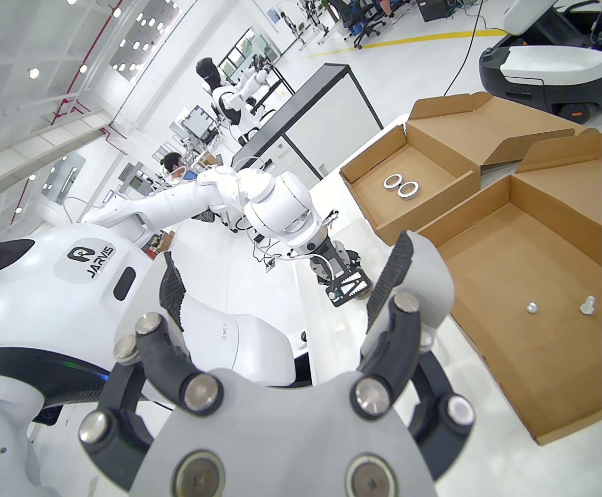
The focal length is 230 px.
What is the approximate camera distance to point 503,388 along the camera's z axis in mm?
268

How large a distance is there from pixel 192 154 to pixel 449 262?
173.24 inches

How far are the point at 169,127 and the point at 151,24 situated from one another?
2017 millimetres

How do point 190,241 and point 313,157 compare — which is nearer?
point 313,157

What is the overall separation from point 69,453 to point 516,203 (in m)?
4.60

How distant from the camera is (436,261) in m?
0.08

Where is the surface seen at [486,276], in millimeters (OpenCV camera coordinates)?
(327, 59, 355)

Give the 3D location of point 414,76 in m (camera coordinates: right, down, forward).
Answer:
(1.324, -1.731, 2.256)

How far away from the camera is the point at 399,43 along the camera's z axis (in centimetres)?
292.0

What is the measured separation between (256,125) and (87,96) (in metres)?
5.86

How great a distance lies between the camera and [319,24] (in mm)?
4159

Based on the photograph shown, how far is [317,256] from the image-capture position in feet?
1.31

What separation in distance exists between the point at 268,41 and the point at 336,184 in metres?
5.31

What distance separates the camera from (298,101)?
0.93m

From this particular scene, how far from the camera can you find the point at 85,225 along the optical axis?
388 mm

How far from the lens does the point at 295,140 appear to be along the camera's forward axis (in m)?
0.95

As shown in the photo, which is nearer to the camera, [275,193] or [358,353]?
[275,193]

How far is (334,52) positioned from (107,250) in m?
5.25

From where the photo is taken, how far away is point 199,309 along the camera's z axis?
498mm

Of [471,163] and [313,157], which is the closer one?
[471,163]

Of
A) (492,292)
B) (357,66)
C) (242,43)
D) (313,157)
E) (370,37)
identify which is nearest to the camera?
(492,292)

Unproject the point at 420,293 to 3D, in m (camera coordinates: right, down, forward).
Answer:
(0.046, 0.019, 0.078)

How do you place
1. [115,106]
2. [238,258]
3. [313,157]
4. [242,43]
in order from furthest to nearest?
[115,106]
[242,43]
[238,258]
[313,157]
